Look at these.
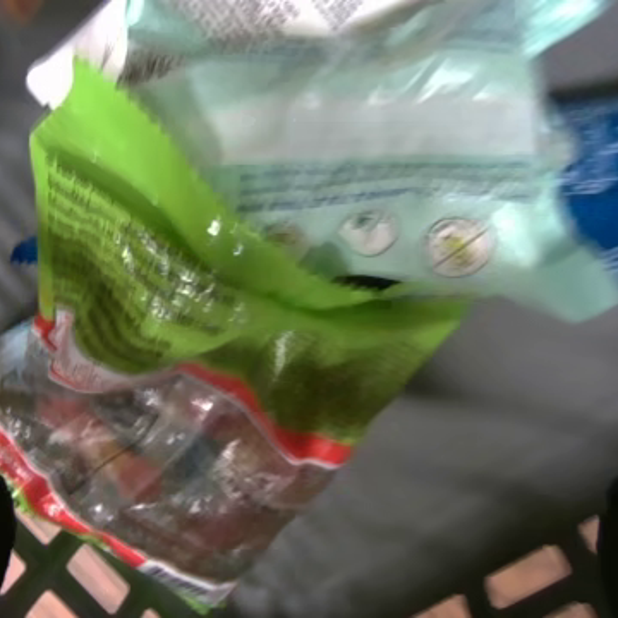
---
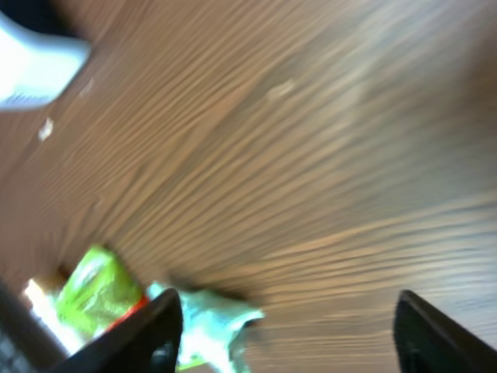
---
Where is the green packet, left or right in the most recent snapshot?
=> left
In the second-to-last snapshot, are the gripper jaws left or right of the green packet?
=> right
